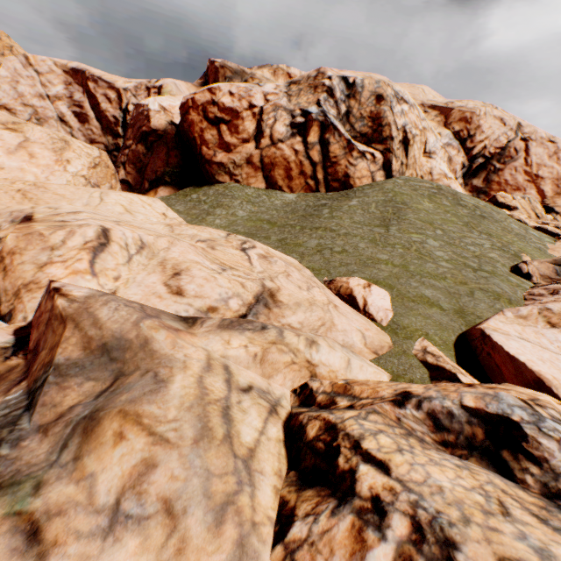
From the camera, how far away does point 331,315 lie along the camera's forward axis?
10891mm

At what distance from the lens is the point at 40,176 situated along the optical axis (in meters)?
20.9

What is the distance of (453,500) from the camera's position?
10.0ft

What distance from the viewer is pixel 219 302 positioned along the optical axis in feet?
30.9

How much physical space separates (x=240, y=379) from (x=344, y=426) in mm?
2643

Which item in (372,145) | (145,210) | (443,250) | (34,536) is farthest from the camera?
(372,145)

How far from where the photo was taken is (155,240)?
10.4 meters

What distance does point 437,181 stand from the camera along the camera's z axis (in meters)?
42.8

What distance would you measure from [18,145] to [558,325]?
34.3m

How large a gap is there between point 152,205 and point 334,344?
50.8ft

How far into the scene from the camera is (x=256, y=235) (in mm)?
22984

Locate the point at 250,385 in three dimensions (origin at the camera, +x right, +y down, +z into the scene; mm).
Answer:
(-687, 2379, 6371)

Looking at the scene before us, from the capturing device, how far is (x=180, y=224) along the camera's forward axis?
1528cm

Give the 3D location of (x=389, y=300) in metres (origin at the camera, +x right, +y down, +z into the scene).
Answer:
(5.26, 0.95, 13.53)

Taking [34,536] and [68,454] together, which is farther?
[68,454]

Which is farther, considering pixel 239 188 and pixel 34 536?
pixel 239 188

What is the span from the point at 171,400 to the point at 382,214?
80.8ft

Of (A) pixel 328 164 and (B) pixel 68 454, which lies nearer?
(B) pixel 68 454

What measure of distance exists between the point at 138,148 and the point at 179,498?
43.8m

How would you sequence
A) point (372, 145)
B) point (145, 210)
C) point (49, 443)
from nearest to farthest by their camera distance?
point (49, 443)
point (145, 210)
point (372, 145)

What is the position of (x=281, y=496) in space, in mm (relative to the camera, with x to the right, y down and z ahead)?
(19, 3062, 3975)

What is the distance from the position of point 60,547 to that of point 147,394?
1.91 meters

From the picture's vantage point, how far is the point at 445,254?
1883cm
